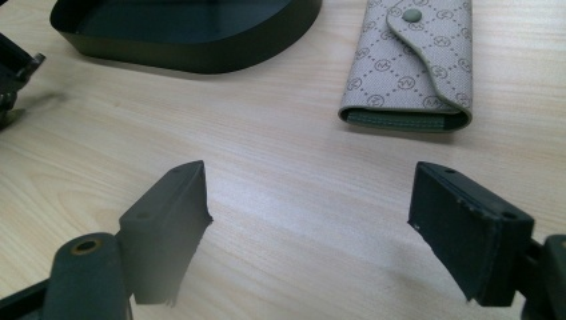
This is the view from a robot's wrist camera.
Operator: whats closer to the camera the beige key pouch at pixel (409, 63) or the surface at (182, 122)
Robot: The beige key pouch at pixel (409, 63)
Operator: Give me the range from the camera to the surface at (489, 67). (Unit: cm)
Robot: Roughly 16.9 centimeters
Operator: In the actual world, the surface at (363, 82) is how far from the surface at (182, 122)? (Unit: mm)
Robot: Roughly 128 millimeters
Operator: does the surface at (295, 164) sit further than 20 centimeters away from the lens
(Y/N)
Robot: N
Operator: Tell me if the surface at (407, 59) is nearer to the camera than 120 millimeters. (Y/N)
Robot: N
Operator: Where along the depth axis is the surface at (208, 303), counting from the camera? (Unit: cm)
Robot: Roughly 13.9 centimeters
